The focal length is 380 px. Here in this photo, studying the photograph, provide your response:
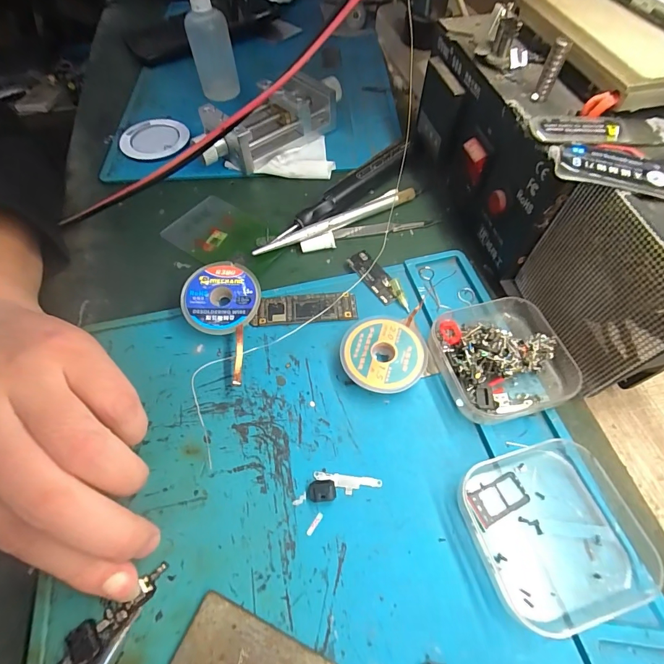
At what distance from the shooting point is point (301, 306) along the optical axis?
23.1cm

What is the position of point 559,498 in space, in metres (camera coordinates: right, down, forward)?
(0.103, 0.076, 0.171)

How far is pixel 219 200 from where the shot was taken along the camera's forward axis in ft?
0.95

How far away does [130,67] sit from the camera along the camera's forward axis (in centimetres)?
41.1

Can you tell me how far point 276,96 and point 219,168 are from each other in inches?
2.93

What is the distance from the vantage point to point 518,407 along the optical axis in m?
0.19

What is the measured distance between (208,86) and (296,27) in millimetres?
157

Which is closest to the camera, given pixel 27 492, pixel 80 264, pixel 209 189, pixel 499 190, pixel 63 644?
pixel 27 492

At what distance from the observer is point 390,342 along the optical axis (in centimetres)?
20.7

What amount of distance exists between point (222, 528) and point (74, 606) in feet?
0.21

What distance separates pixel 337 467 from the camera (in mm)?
184

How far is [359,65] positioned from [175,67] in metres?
0.19

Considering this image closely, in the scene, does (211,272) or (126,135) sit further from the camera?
(126,135)

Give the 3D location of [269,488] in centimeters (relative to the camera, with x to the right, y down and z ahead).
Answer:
(-3.0, 7.5, 18.0)

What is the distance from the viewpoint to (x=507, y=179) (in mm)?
206

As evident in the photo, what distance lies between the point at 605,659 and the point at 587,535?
0.137 ft

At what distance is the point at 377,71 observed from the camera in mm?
383

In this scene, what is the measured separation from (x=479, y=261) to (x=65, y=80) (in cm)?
100.9

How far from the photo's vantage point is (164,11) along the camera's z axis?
0.47 m

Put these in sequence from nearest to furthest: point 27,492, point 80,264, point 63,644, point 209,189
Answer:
1. point 27,492
2. point 63,644
3. point 80,264
4. point 209,189

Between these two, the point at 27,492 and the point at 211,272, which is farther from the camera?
the point at 211,272

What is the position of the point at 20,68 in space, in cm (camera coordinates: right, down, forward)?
(-67.0, -56.7, 81.4)

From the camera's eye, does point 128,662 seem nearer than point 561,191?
Yes
